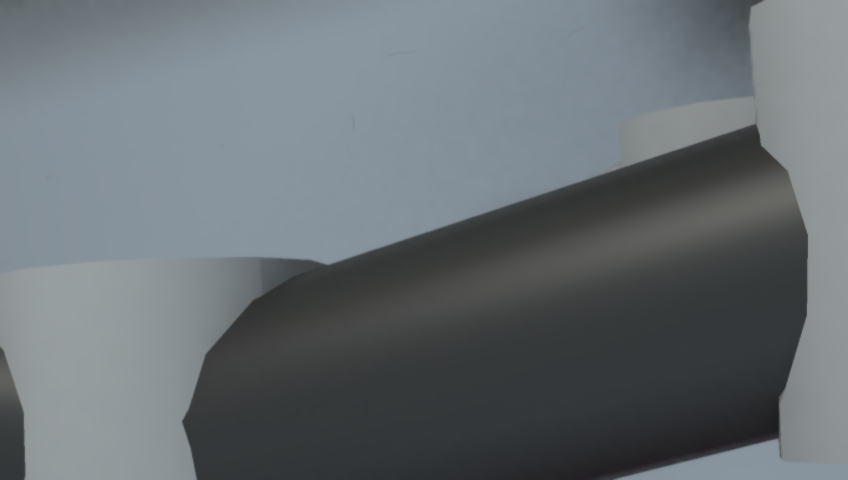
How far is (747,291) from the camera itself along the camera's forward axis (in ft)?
1.344

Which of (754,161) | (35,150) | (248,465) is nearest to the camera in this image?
(754,161)

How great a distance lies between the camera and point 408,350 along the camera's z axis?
44.8 centimetres

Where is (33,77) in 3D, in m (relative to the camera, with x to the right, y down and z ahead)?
(-0.184, -0.076, 0.783)

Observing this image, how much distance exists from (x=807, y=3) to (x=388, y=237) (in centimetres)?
40.0

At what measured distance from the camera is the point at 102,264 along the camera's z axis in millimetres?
481

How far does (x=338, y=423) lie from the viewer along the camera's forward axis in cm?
45.8

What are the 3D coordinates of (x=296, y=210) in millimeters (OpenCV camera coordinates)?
(-60, -14, 783)

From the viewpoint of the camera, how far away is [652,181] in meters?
0.436

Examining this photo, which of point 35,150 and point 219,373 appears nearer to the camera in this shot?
point 219,373

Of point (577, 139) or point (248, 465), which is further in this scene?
point (577, 139)

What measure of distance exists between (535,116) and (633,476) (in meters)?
0.176

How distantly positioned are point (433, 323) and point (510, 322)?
2.3 cm

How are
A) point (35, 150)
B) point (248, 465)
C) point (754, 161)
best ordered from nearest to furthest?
point (754, 161) < point (248, 465) < point (35, 150)

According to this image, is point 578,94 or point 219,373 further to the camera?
point 578,94

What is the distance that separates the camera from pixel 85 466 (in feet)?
1.569

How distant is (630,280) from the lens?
1.386 feet

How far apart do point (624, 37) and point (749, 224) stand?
397 millimetres

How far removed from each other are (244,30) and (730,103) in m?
0.297

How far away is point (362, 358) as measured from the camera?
1.491ft

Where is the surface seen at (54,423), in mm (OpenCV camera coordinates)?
(-107, 53, 483)

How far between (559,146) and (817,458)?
403mm

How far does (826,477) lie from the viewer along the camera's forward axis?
2.566 feet
